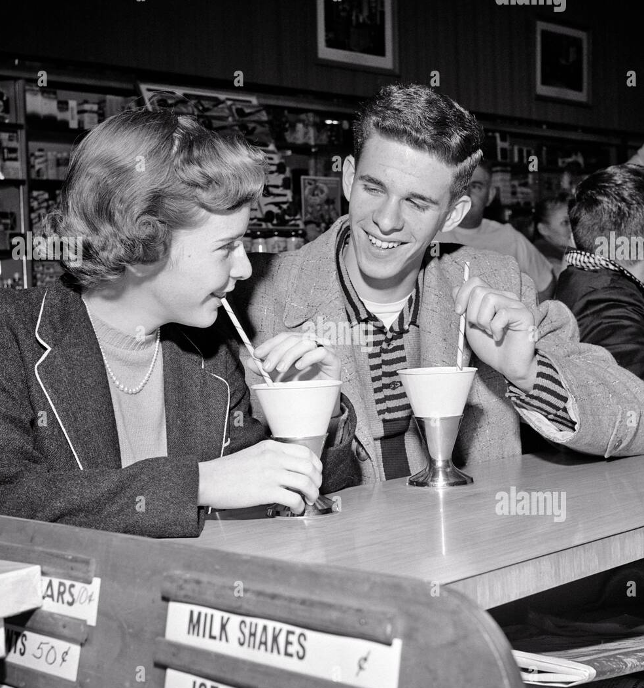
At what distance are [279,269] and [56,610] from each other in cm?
129

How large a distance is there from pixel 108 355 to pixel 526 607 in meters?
0.84

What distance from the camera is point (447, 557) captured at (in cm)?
112

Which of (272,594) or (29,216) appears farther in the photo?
(29,216)

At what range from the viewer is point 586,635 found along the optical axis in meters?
1.54

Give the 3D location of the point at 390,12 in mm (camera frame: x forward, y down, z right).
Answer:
(7370, -2431, 501)

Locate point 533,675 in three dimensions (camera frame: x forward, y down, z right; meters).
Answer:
(1.27, 0.43, 0.27)

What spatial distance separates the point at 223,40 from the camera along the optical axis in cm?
635

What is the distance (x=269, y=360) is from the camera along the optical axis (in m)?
1.60

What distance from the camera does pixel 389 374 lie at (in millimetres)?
2200

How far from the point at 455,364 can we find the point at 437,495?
69 cm

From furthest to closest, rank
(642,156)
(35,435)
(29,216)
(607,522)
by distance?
(29,216) > (642,156) > (35,435) > (607,522)

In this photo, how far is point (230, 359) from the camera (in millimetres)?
1897

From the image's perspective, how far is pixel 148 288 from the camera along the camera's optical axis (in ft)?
5.69

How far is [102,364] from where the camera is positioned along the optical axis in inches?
66.2

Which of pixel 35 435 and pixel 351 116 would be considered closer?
pixel 35 435

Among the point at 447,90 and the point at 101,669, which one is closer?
the point at 101,669

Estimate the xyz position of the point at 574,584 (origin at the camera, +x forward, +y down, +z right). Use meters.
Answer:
(1.79, 0.44, 0.46)

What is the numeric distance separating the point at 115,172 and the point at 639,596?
1198 mm

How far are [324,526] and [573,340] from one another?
104 centimetres

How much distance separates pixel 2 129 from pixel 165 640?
204 inches

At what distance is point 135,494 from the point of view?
130cm

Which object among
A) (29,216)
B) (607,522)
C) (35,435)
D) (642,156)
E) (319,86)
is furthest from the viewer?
(319,86)
